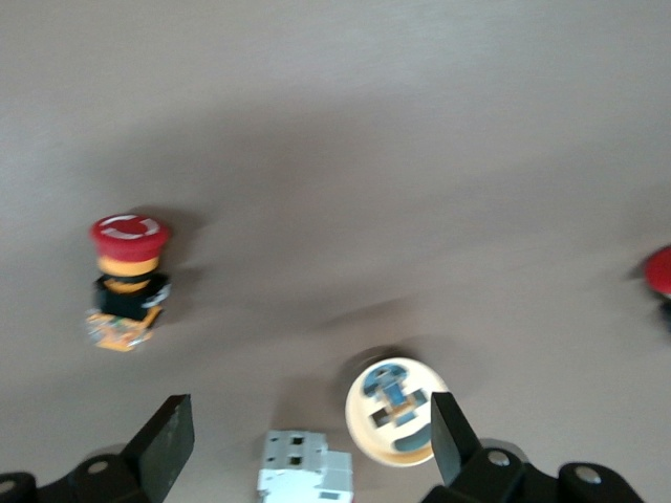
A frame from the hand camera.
(1) Along the approach vector, what's the offset from the TCP to the white breaker at (307, 474)? In mm, please. Use a full sentence.
Solution: To be level with the white breaker at (307, 474), the gripper must still advance 102 mm.
(2) In which direction and by how much should the end effector translate sideways to align with the white breaker at (307, 474)? In mm, please. Use a full sentence.
Solution: To line the gripper up with the white breaker at (307, 474), it needs to move 9 mm to the left.
(3) Operator question: how far should I jog the arm left/right and up/down to center on the red push button at (126, 283)? In mm, please. Use a full sentence.
Solution: The horizontal and vertical correction to target the red push button at (126, 283) is 108 mm to the left and 35 mm up.
(4) find the forward offset of the red push button at (126, 283) from the fingertips along the gripper's pointing direction
In mm, please. Use a full sentence.
Solution: The forward distance from the fingertips along the gripper's pointing direction to the red push button at (126, 283) is 69 mm.
(5) What's the tool-frame vertical offset between the gripper's line and the white breaker at (307, 474)? In mm, please. Use a full sentence.
Solution: Viewed through the wrist-mounted camera, the white breaker at (307, 474) is displaced vertically from the gripper's boresight by 105 mm down.
